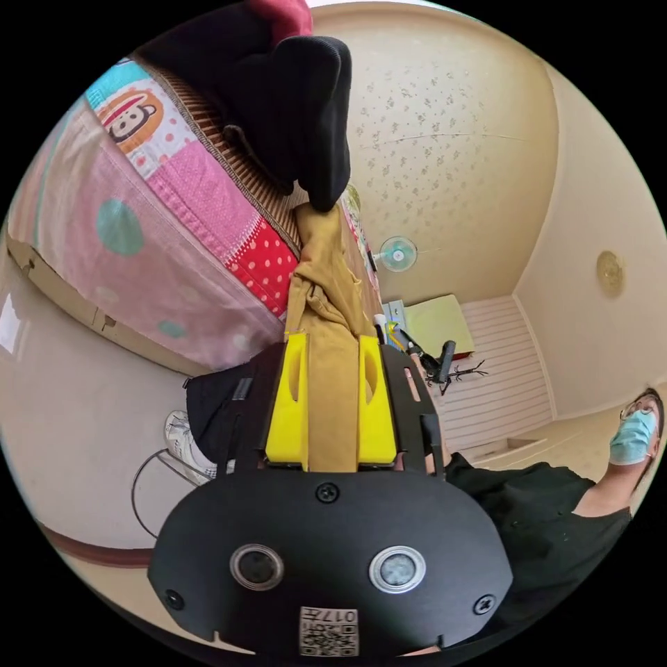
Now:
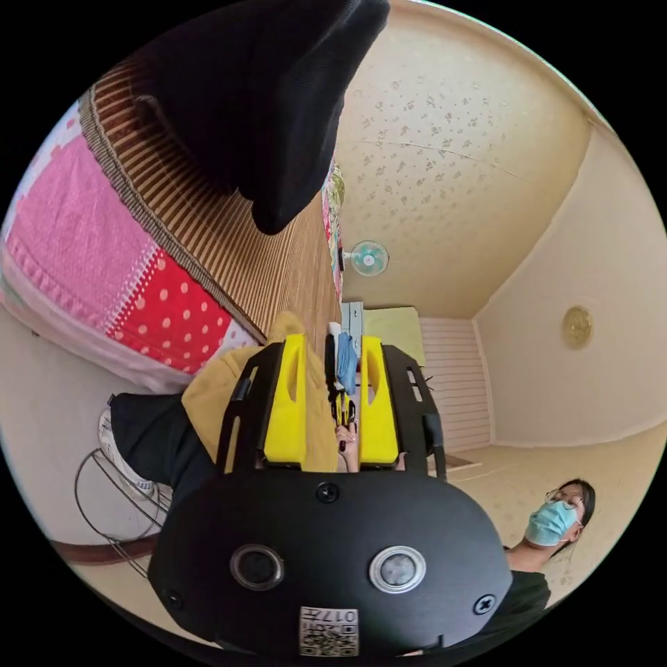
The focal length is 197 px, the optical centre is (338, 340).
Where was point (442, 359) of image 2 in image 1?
[491, 341]
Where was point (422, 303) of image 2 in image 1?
[460, 289]
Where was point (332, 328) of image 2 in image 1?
[378, 319]
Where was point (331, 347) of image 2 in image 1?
[380, 335]
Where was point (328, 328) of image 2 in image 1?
[374, 320]
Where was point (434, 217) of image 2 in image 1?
[448, 200]
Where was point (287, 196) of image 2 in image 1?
[334, 183]
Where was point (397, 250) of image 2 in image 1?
[423, 241]
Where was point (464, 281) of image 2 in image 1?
[494, 257]
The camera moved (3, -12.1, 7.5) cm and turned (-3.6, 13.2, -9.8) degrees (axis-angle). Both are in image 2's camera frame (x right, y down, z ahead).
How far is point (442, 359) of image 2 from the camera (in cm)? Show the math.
In image 1: (491, 341)
Lens distortion: too large to triangulate
Estimated depth: about 323.7 cm
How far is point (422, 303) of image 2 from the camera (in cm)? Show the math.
In image 1: (460, 289)
Lens distortion: too large to triangulate
Estimated depth: about 317.5 cm
